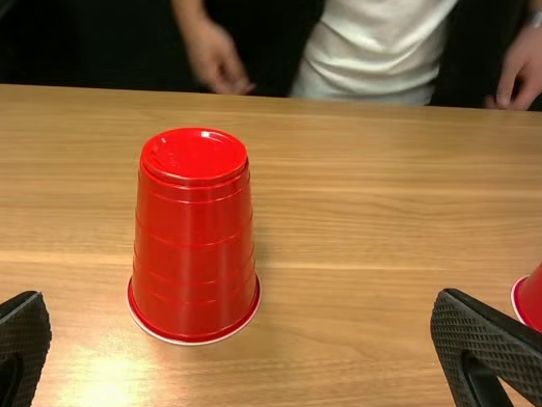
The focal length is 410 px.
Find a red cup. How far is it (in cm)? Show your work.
Pixel: (194, 287)
Edges: (194, 128), (194, 344)
Size in the image = 344 - 128 = 216 px
True size ≈ 13.6 cm
Distance from the camera = focal length * true size / size in the image = 410 * 13.6 / 216 = 25.8 cm
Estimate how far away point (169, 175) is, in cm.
21.4
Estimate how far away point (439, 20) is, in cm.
60.0
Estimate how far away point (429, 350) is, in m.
0.263
